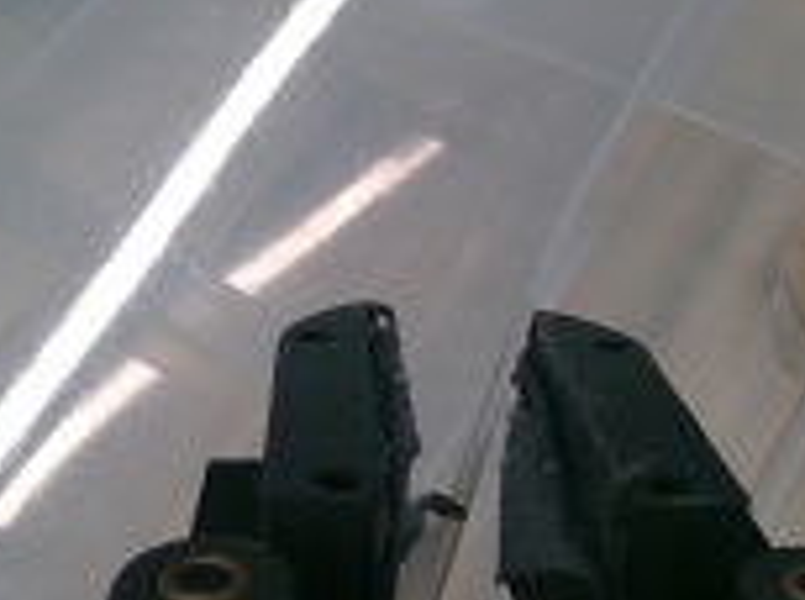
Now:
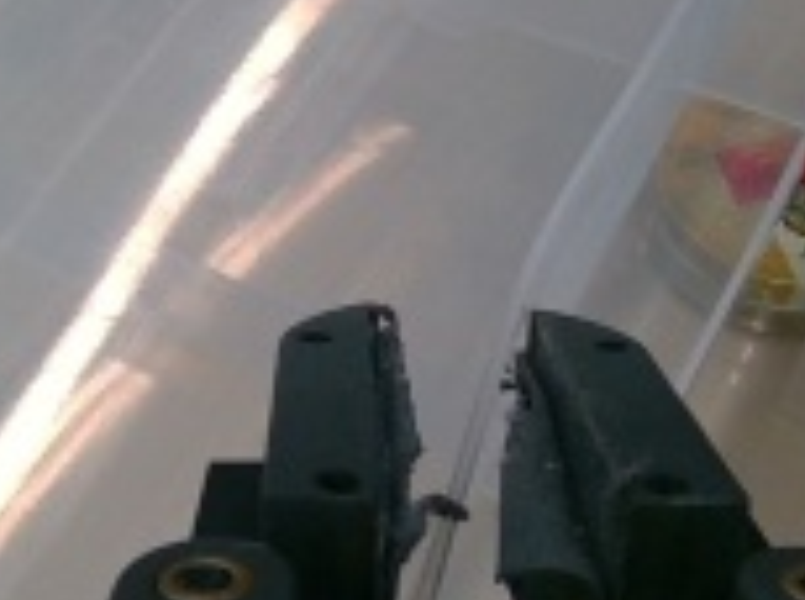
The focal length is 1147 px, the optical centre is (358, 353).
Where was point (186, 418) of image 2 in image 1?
hidden
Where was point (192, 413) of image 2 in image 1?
hidden
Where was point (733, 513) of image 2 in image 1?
on the gripper
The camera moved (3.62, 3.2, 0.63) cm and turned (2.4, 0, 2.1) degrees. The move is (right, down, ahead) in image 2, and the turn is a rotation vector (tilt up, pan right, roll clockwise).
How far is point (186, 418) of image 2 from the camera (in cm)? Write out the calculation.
Same point in image 1: hidden, so can't triangulate
Estimated depth ≈ 30.0 cm
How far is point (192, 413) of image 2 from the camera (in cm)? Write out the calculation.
Same point in image 1: hidden, so can't triangulate
Estimated depth ≈ 30.1 cm
